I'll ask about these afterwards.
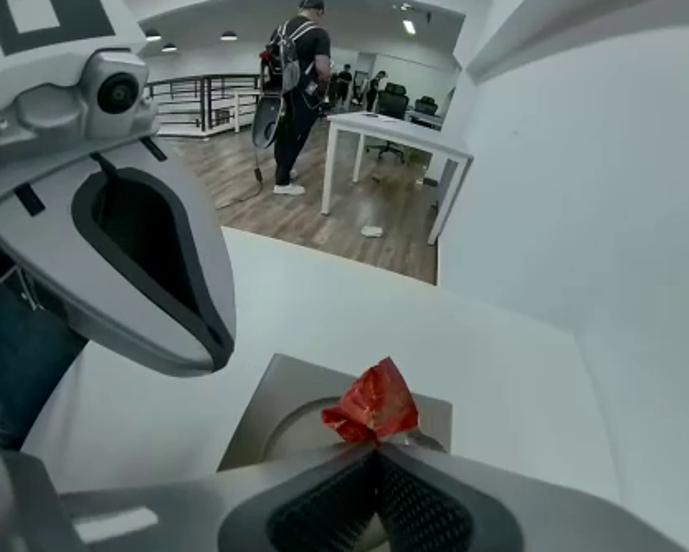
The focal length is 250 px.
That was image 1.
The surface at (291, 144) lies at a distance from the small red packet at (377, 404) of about 2.60 metres.
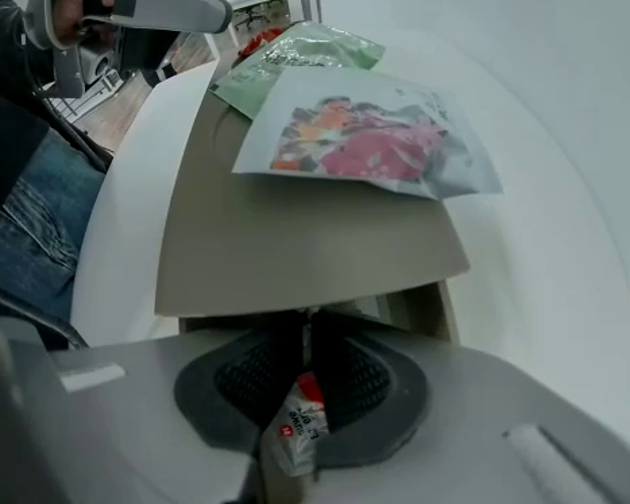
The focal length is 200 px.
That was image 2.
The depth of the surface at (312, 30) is 0.09 metres.
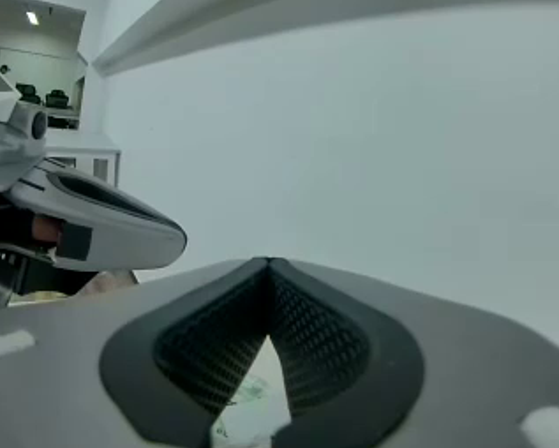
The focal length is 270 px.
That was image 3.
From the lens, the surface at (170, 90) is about 1.01 metres away.
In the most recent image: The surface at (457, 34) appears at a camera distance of 0.27 metres.
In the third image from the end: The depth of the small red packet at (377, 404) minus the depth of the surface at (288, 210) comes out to -2.06 metres.
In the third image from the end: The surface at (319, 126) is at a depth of 5.07 metres.
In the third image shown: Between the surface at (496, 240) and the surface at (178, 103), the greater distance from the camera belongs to the surface at (178, 103).
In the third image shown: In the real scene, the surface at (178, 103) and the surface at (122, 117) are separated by 1.06 metres, point to point.
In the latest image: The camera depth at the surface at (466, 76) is 0.29 metres.
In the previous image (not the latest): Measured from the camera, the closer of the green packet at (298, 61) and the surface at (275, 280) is the surface at (275, 280).
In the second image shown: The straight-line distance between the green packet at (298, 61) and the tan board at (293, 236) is 0.11 metres.
